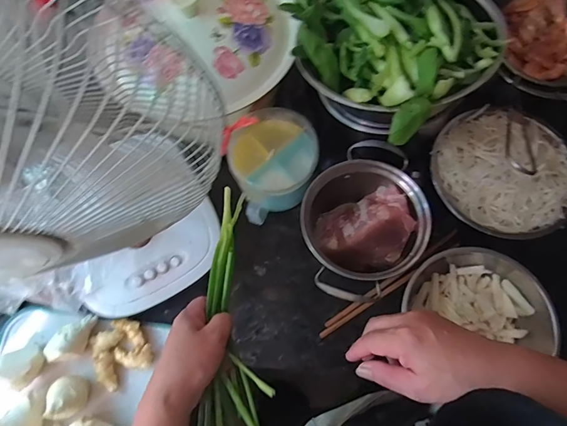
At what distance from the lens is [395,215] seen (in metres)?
0.488

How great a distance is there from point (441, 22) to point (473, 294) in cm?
32.5

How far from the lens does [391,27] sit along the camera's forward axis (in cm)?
39.1

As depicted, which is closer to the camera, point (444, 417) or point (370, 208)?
point (444, 417)

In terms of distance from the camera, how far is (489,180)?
0.503 m

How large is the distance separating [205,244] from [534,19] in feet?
1.835

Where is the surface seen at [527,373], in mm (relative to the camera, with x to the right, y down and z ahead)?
(199, 130, 308)

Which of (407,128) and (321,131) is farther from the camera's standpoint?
(321,131)

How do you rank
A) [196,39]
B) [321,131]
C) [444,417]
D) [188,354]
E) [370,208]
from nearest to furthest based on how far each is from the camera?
[444,417] → [188,354] → [196,39] → [370,208] → [321,131]

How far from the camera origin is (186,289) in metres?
0.536

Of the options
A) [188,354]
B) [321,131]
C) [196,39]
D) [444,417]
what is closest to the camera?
[444,417]

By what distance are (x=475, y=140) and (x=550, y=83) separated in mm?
139

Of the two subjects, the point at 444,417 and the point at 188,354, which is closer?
the point at 444,417

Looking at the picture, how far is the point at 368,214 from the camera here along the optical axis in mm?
507

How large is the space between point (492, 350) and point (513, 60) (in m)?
0.416

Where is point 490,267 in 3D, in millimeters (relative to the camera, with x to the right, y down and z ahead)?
(272, 71, 496)

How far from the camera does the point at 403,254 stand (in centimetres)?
51.0

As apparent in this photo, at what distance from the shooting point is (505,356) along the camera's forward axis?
316mm

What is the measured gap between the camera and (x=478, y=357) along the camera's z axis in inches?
12.31

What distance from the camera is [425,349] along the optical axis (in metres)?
0.316

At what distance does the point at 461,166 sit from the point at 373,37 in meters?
0.223

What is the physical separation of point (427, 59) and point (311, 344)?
1.231 feet

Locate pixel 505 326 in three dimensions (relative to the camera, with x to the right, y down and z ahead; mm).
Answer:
(288, 147, 490)
